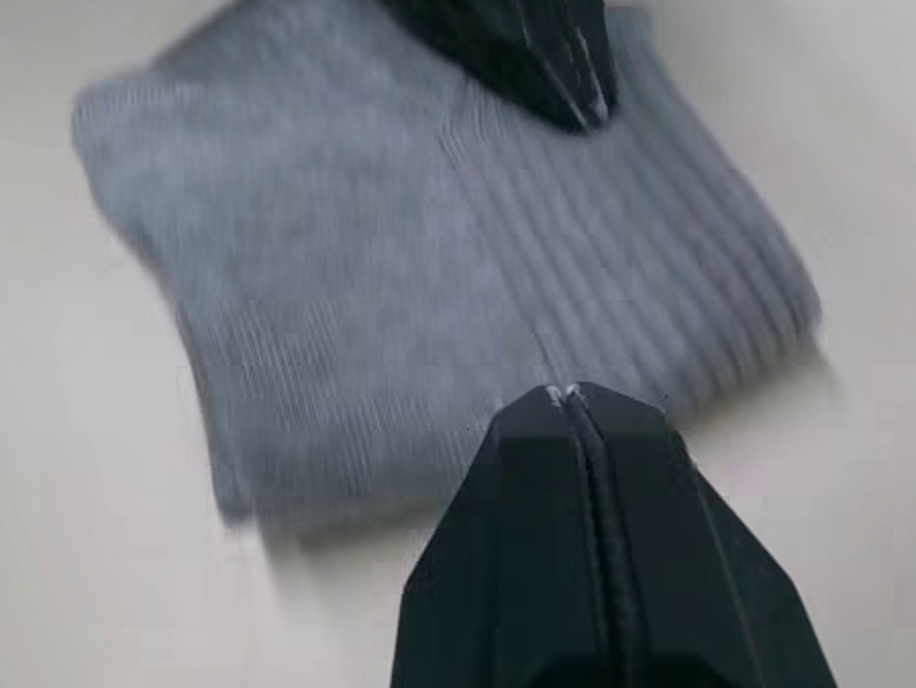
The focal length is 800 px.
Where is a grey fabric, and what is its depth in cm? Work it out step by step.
Position in the image: (382, 252)
Endpoints: (172, 306), (681, 100)
Span in the image = √((681 − 172)² + (306 − 100)²) = 549 px
Physical span ≈ 9.5 cm
Distance = focal length × physical span ÷ span in the image = 800 × 9.5 ÷ 549 = 13.8 cm
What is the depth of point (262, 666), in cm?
10.6
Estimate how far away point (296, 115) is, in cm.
15.0
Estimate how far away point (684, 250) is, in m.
0.123
